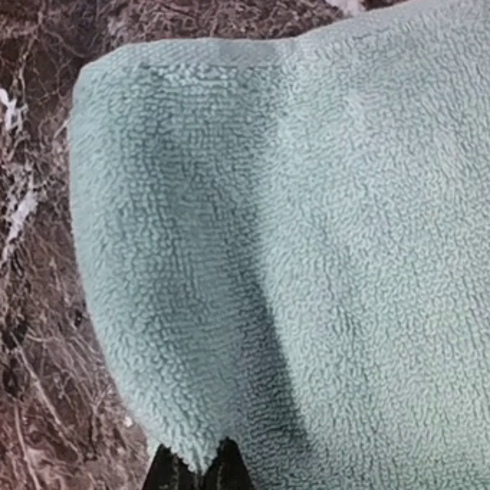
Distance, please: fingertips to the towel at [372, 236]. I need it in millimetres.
The towel at [372, 236] is 60 mm away.

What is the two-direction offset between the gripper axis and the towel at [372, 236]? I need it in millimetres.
Move the gripper 37 mm to the right and 40 mm up.

